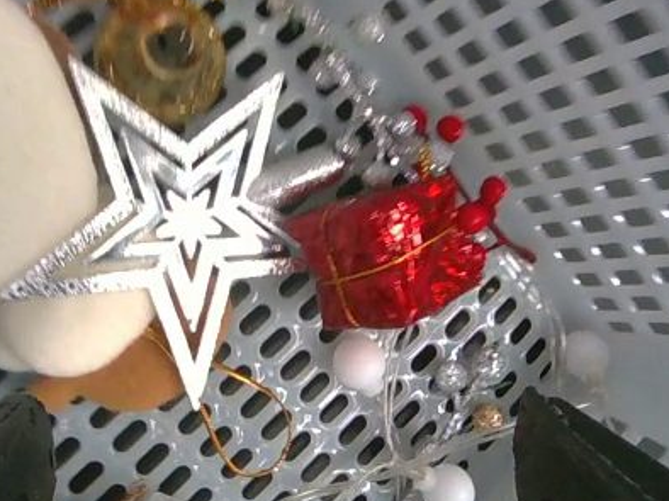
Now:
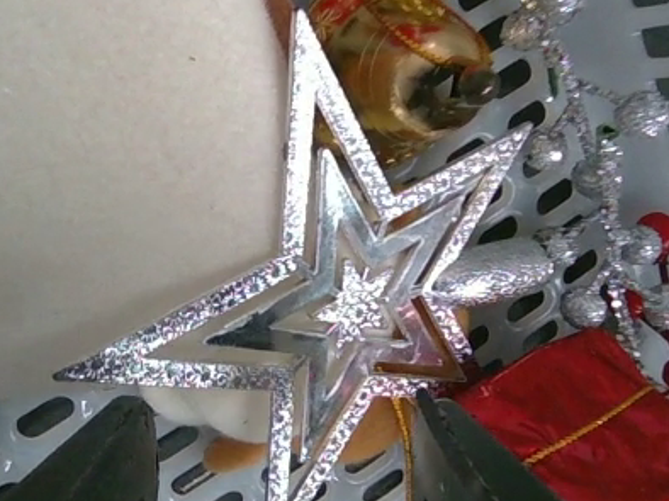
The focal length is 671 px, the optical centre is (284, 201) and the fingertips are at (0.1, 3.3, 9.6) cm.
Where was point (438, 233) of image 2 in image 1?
[236, 159]
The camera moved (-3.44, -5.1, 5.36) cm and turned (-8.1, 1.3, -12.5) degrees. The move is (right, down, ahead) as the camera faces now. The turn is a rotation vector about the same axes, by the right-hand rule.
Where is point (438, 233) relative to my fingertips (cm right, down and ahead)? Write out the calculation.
In image 1: (236, 159)
Lens distortion: small
Without the rotation = (236, 159) rotated by (8.1, -1.3, 12.5) degrees = (241, 51)
Disparity in x = 241 - 438 = -197 px
Pixels from centre = 241 - 284 = -43 px
Depth = (focal length × move right - pixels from centre × move ahead) / disparity = (671 × (-3.44) - (-43) × 5.36) / (-197) = (-2308.24 - (-230.48)) / (-197) = -2077.76 / (-197) = 10.5 cm
Right of the camera = (x - centre x) × depth / focal length = (438 - 284) × 10.5 / 671 = 2.4 cm
Down from the camera = (y - centre y) × depth / focal length = (233 - 201) × 10.5 / 671 = 0.5 cm
From the fingertips = (right, down, depth) - fingertips = (2.4, 0.5, 10.5) - (0.1, 3.3, 9.6) = (2.3, -2.8, 0.9) cm
Is that point where the fingertips would close? no
